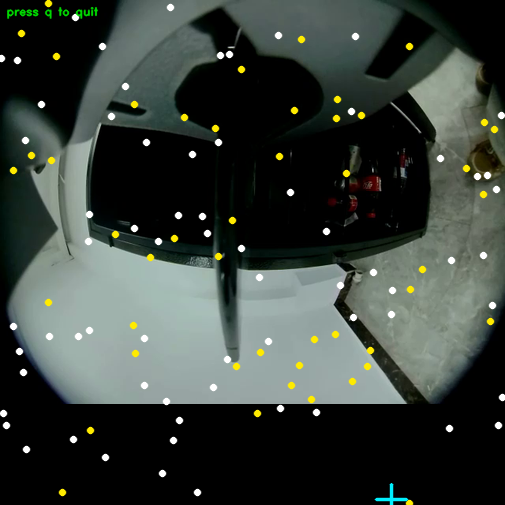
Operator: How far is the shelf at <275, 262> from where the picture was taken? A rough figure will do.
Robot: Approx. 149 millimeters
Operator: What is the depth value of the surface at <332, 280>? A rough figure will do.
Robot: Approx. 547 millimeters
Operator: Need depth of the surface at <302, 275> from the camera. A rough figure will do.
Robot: Approx. 594 millimeters
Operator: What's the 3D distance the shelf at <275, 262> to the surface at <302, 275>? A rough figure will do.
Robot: Approx. 614 millimeters
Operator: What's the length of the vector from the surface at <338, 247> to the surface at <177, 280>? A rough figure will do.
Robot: Approx. 731 millimeters
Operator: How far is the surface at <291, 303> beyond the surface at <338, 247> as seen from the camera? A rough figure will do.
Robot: Approx. 391 millimeters
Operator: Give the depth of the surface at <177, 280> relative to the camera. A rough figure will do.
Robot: Approx. 510 millimeters
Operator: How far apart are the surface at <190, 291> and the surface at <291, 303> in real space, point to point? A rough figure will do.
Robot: Approx. 572 millimeters
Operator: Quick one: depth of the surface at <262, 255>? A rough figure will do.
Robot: Approx. 148 millimeters
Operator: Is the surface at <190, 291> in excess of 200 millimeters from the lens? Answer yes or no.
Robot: Yes
